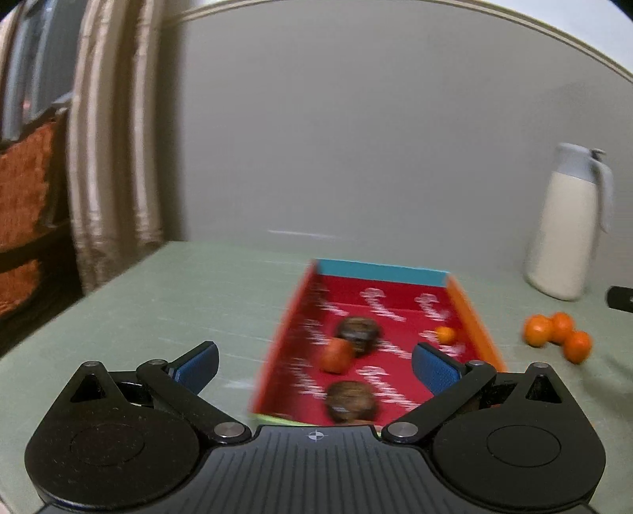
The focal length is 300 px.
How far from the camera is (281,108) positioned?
49.2 centimetres

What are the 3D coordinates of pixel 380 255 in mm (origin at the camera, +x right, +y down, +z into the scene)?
(125, -34, 559)

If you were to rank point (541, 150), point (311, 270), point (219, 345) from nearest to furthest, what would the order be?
point (219, 345), point (311, 270), point (541, 150)

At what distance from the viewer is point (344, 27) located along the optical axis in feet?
1.332

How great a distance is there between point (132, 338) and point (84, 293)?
1.395 feet

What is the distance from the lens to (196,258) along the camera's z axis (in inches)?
19.04

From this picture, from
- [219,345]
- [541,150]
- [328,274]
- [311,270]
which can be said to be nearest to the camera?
[219,345]

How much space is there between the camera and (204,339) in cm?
28.2

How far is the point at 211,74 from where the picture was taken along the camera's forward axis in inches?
18.99

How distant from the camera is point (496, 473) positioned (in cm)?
4.0

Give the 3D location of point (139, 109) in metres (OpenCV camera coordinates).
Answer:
(-0.358, -0.331, 0.453)

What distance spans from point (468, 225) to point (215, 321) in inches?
18.34

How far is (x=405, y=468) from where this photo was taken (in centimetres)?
4.8

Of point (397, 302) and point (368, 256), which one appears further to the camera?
point (368, 256)

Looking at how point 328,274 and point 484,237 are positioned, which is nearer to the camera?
point 328,274

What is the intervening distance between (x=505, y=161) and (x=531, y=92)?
0.549ft

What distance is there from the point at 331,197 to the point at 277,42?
33.7 centimetres

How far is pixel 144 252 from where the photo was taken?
1.850 feet

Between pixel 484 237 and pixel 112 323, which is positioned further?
pixel 484 237

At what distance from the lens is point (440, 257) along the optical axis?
1.757 feet

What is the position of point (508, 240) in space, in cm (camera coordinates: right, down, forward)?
(38.0, -6.4, 49.1)

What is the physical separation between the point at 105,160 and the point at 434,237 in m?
0.668

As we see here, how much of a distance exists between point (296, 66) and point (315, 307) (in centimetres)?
44.3
